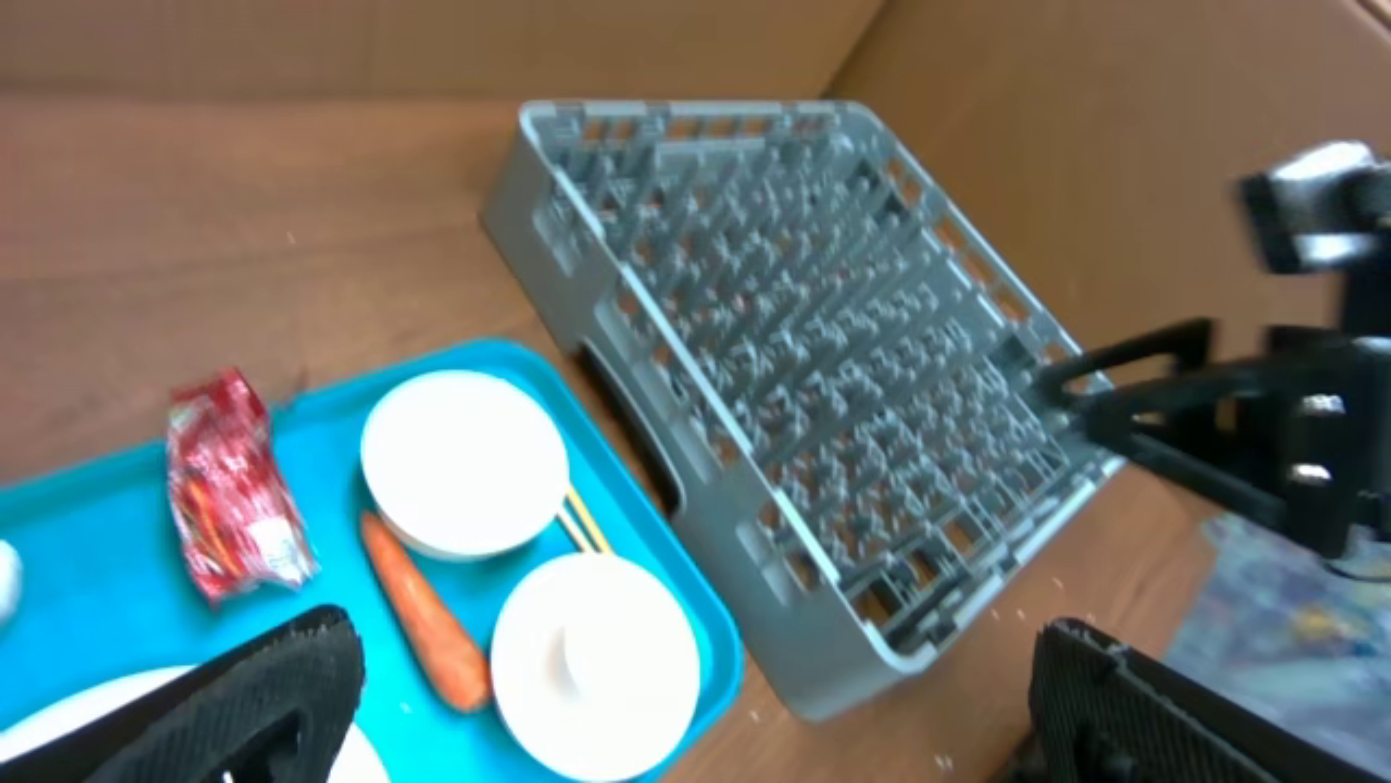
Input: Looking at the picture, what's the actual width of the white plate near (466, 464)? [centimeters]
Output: 11.9 centimeters
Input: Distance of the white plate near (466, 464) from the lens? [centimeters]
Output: 42.7 centimeters
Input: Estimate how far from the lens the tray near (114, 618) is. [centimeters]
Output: 33.9 centimeters
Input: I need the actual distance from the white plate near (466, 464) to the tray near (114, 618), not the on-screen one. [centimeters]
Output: 18.1 centimeters
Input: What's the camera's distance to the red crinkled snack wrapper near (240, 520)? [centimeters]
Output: 38.0 centimeters
